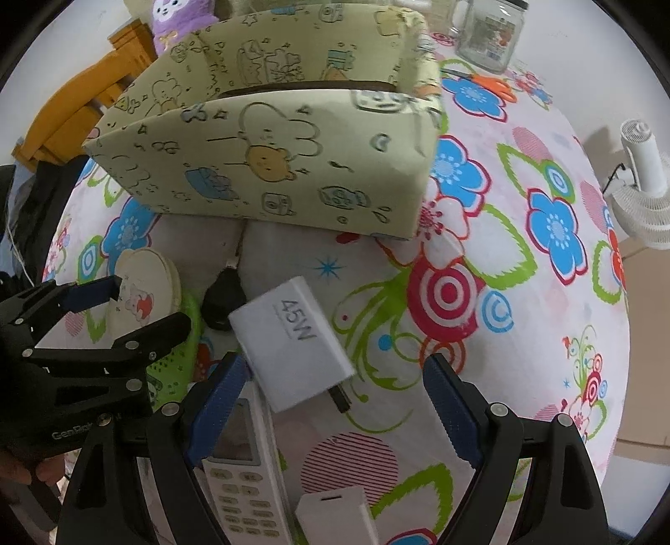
what is distance of the white remote at (243, 474) to the camera
Use m. Answer in JSON. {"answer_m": 0.109}
If I'm looking through this camera, how far away is pixel (370, 312), in m? Answer in JSON. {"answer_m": 0.146}
Quick one: depth of pixel (466, 285), in m? Answer in JSON. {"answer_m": 0.146}
From this vantage point, how far off is pixel (513, 261), in m? Answer in JSON. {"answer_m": 0.147}
